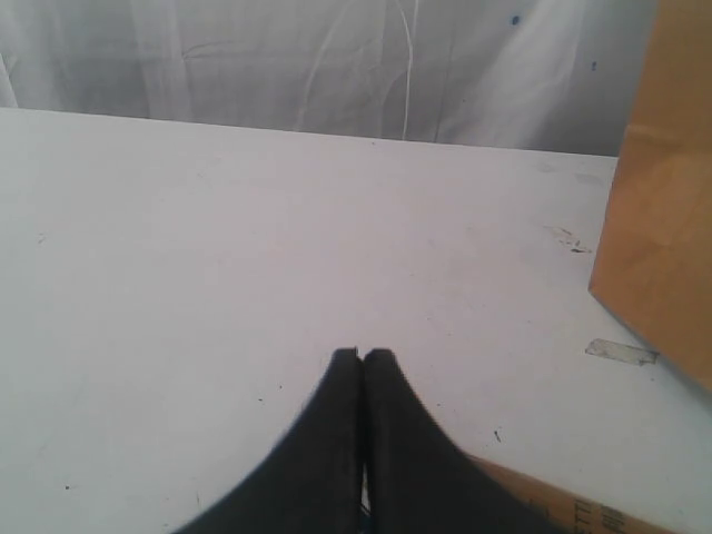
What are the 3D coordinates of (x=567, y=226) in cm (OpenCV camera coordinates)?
(21.9, -1.6, 56.4)

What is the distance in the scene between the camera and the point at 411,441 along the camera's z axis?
80mm

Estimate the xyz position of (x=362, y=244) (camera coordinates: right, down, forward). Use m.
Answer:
(0.007, 0.002, 0.497)

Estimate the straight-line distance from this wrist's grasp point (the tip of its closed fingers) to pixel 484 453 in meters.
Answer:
0.226

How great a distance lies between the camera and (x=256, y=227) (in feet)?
1.657

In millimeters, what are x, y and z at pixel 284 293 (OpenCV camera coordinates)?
(-54, 39, 424)

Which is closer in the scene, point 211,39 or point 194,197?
point 194,197

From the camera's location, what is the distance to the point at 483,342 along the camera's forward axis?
15.63 inches

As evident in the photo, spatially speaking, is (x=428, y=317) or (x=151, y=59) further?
(x=151, y=59)

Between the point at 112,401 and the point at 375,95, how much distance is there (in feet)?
1.909

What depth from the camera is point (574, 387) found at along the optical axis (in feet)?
1.200

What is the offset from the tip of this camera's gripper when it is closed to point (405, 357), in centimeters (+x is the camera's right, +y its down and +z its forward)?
(3.3, 4.7, 25.5)

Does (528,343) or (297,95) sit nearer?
(528,343)

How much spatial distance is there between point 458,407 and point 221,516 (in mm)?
299

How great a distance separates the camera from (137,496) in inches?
10.79

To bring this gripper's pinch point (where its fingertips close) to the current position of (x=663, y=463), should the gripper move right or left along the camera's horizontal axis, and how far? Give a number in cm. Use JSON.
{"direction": "right", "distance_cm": 17.7}

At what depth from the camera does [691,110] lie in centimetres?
36.2

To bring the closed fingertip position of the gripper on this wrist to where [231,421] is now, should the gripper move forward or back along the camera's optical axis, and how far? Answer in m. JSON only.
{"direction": "forward", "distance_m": 0.198}

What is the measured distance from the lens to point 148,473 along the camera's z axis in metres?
0.286

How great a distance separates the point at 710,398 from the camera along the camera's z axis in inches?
14.52

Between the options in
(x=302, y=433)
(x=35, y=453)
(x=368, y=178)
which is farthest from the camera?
(x=368, y=178)

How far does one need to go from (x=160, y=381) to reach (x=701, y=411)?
13.57 inches

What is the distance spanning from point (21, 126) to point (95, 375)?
45.5cm

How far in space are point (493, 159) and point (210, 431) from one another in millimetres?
519

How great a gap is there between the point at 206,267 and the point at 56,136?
335 mm

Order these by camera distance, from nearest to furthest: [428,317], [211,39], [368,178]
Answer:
[428,317]
[368,178]
[211,39]

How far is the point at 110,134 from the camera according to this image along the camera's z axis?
2.182 feet
